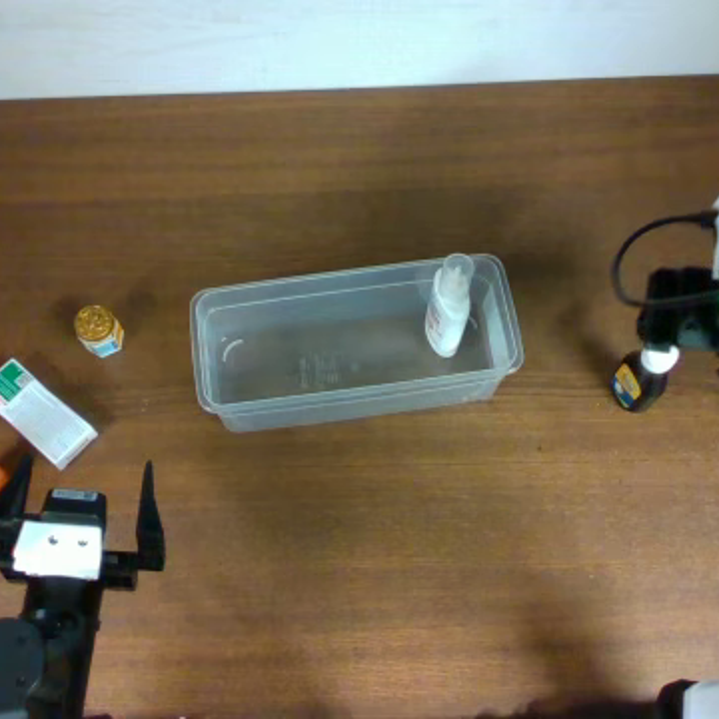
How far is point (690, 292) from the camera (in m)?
0.718
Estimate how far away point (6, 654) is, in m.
0.590
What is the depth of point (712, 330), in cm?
71.6
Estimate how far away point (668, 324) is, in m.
0.734
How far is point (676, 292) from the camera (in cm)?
73.8
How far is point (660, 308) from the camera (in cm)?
73.5
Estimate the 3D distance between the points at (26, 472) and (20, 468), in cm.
1.6
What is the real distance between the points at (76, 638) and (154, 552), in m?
0.086
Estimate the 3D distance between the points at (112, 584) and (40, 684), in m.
0.140
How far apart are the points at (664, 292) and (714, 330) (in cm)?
5.0
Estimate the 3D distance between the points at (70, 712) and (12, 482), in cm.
18.4
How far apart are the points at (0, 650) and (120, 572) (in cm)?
11.9
